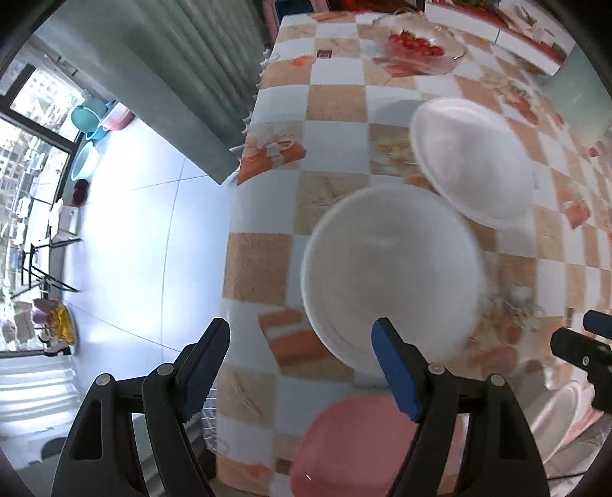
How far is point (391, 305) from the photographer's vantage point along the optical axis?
0.542 feet

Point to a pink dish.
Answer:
(344, 447)

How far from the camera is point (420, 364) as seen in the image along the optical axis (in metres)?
0.07

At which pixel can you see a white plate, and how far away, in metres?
(470, 161), 0.165 metres

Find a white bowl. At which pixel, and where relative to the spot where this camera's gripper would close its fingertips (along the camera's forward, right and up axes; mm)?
(389, 275), offset (37, 67, 23)

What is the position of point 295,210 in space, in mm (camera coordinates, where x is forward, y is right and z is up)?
(192, -4, 41)

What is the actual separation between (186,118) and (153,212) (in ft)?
1.96

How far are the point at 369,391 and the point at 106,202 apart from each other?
1.61 metres

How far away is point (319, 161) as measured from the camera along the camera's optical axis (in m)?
0.19

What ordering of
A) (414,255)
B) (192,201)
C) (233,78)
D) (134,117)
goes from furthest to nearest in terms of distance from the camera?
(134,117) → (192,201) → (233,78) → (414,255)

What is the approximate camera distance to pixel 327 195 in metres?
0.19

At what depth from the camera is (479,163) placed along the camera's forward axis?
163 millimetres

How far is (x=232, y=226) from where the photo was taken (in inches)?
7.94

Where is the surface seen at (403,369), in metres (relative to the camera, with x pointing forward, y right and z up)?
(0.069, 0.035, -0.037)

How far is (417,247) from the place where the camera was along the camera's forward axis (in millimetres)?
159

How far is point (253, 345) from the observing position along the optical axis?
0.19 meters

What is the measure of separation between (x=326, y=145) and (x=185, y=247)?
0.83 m

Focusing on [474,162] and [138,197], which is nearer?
[474,162]

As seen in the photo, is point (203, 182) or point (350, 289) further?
point (203, 182)

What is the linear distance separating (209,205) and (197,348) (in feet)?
2.92
